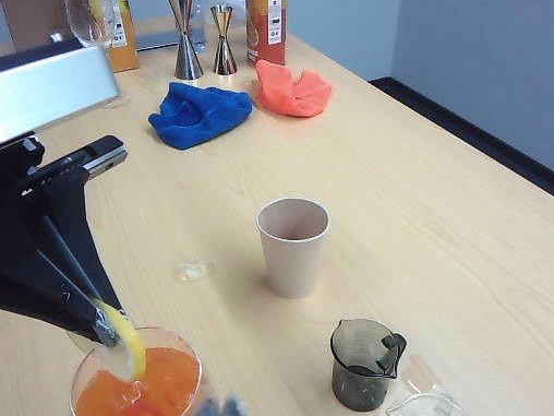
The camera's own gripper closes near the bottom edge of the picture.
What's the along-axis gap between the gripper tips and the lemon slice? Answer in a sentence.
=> Ignoring sideways offset, the lemon slice is ahead of the fingertips along the tool axis by 11.0cm.
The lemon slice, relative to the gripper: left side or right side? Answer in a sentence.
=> In the photo, the lemon slice is found to the left of the gripper.
